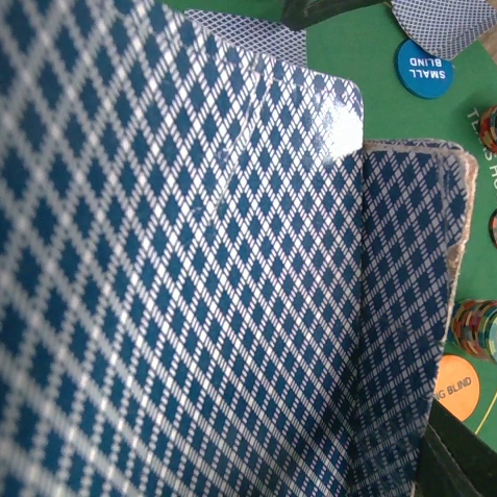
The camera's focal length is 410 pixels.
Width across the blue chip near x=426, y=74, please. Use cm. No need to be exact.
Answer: 5 centimetres
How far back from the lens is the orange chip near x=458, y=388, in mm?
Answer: 292 millimetres
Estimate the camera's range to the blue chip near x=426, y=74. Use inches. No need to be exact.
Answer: 12 inches
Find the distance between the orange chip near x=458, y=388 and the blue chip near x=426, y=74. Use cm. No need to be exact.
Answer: 24 centimetres
